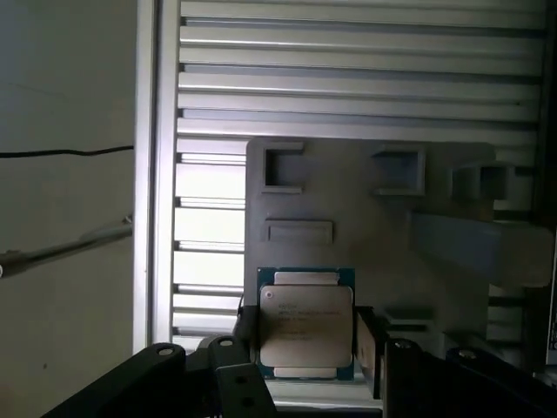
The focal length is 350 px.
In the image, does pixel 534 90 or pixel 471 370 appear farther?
pixel 534 90

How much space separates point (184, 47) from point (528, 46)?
300 mm

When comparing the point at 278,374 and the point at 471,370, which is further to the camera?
the point at 278,374

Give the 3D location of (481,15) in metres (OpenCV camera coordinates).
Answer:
(0.175, -0.171, 0.294)

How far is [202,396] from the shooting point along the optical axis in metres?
0.108

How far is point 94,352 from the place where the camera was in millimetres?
1178

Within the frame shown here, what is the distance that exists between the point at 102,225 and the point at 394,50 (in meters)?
1.122

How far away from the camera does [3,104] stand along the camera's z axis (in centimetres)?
114.3

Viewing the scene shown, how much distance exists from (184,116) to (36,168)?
1.126m

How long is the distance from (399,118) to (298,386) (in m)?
0.261

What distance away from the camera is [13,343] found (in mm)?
1183

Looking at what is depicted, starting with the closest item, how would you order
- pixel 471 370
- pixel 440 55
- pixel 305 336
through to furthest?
pixel 471 370 < pixel 305 336 < pixel 440 55

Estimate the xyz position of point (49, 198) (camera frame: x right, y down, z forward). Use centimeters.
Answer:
(-78.1, -5.1, 115.6)

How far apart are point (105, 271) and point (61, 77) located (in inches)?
26.13

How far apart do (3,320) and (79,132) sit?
2.296 ft

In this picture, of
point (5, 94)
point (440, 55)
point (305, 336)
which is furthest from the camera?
point (5, 94)

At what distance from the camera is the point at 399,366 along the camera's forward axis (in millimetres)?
101

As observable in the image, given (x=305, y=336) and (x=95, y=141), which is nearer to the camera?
(x=305, y=336)

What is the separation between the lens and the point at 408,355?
107mm

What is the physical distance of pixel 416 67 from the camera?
0.979ft

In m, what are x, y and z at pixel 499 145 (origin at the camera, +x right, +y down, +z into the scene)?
(0.194, -0.059, 0.301)

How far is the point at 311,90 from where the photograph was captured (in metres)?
0.301

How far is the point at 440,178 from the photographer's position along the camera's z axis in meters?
0.297
